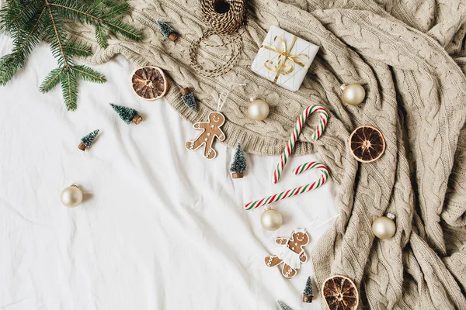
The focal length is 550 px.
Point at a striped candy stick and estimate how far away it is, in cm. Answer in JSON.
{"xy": [296, 189], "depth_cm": 88.7}
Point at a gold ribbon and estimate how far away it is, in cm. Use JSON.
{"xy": [283, 58], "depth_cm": 89.4}
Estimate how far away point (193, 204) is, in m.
0.888
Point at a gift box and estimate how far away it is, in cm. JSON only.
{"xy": [284, 58], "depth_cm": 89.4}
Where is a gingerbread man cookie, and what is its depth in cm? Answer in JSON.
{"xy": [290, 253], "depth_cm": 87.0}
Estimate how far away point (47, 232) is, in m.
0.887
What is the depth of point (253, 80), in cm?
92.0
